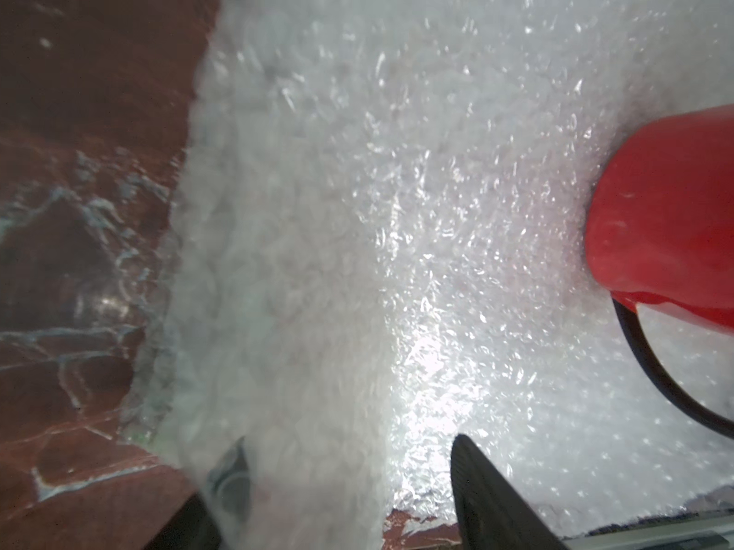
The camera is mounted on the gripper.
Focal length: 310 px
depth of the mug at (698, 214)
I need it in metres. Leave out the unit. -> 0.116
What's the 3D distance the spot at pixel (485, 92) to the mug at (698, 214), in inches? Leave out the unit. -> 3.4
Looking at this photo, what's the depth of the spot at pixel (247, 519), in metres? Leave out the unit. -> 0.087
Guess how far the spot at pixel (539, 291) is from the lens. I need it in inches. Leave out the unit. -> 5.9
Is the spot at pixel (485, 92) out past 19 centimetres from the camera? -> No
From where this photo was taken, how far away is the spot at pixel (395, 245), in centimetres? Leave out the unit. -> 11.4
